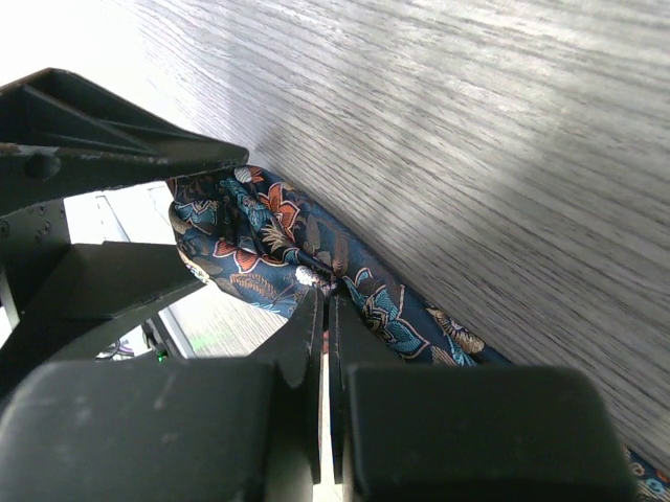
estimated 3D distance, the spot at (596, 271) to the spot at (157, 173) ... 0.137 m.
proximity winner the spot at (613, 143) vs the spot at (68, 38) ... The spot at (613, 143).
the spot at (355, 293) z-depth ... 0.134 m.
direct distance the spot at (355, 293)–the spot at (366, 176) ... 0.038 m.
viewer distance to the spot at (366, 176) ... 0.129 m.
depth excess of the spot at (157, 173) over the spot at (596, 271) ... 0.064 m.
